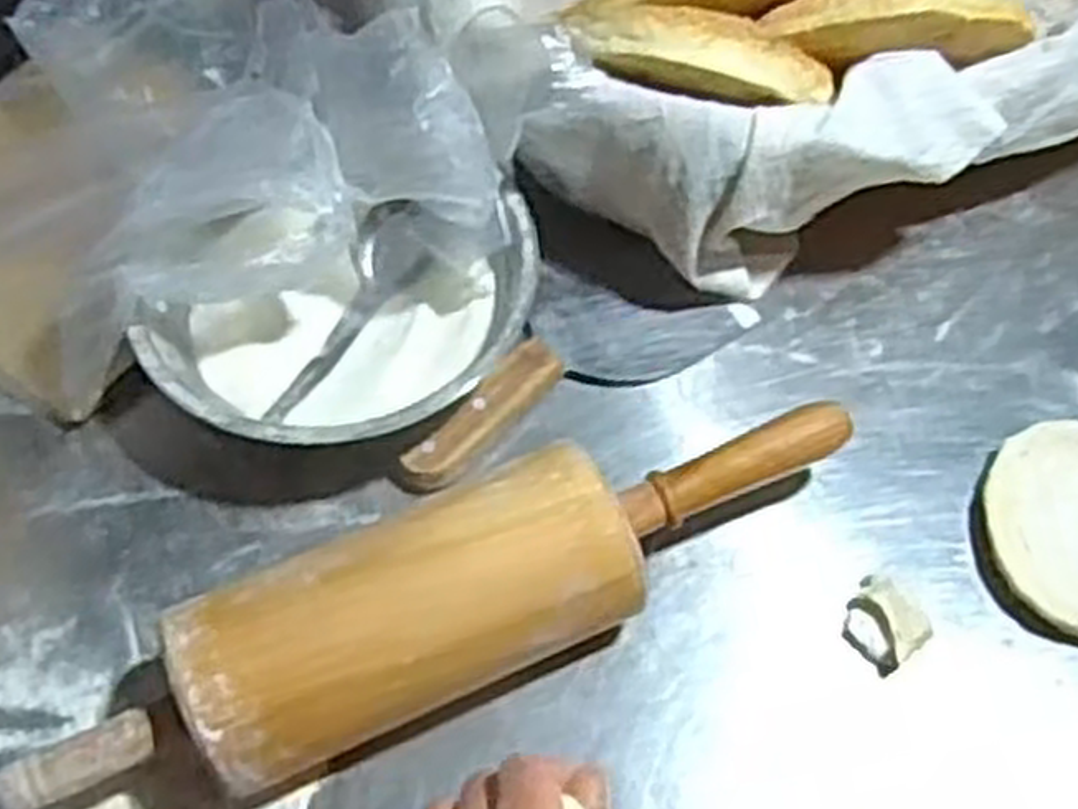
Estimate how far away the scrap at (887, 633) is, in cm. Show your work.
Edges: (858, 585), (923, 649)
Real size: about 4.1 cm
Size in pixels = sqrt((923 - 858)^2 + (649 - 585)^2) = 91 px
Focal length: about 1300 px
Depth = focal length * real size / size in pixels = 1300 * 4.1 / 91 = 58.6 cm
